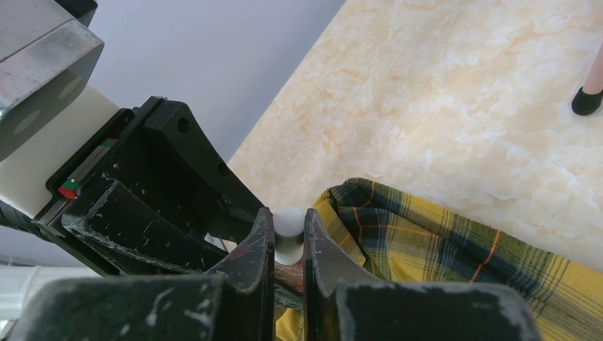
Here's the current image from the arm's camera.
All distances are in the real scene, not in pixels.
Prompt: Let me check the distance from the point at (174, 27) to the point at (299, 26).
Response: 25.8cm

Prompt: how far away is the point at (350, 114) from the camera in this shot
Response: 48.6cm

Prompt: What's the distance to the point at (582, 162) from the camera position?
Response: 27.8cm

